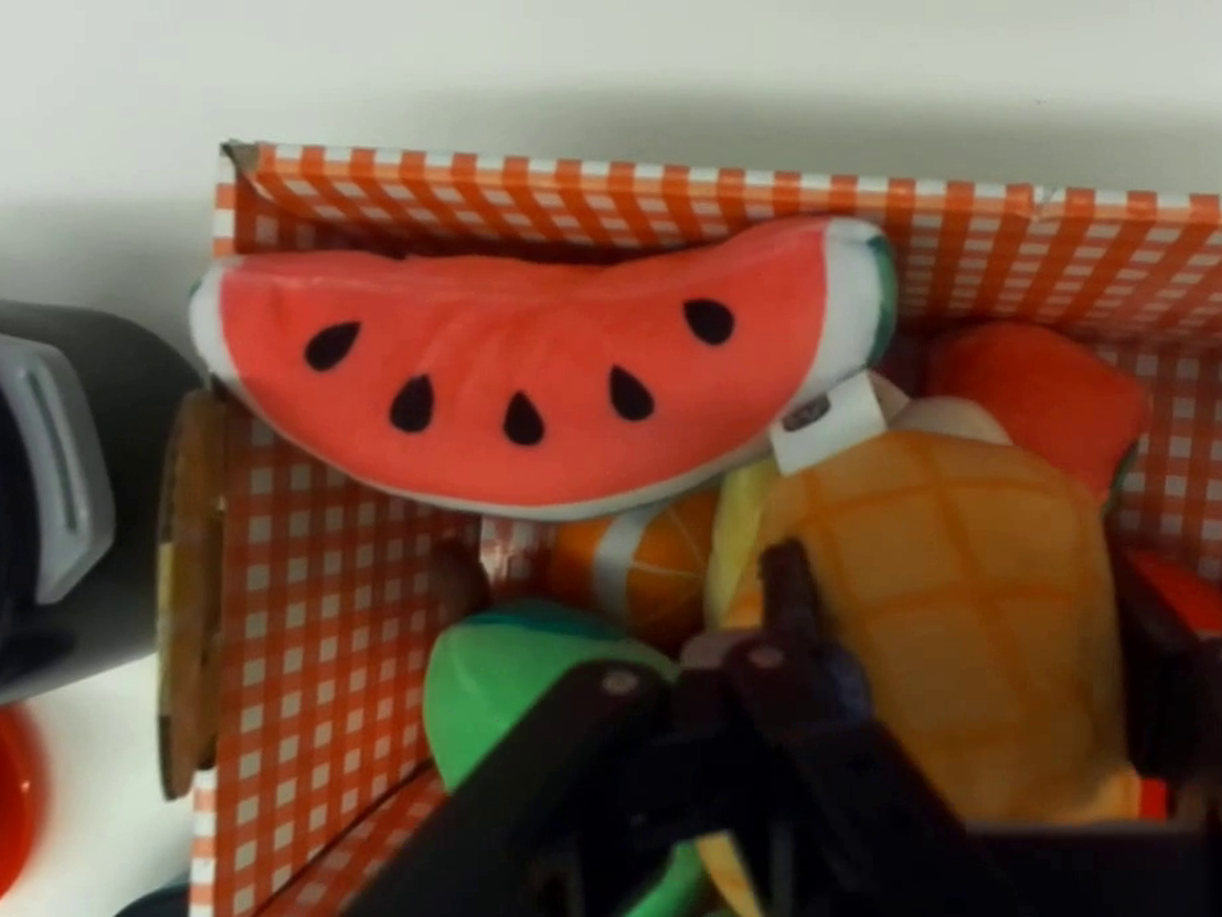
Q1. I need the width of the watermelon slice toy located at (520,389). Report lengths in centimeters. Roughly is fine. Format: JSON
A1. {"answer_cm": 5}

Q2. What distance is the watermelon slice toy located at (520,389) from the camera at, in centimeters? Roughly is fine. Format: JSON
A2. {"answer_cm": 19}

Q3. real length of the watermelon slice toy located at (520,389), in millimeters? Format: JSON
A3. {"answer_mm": 123}

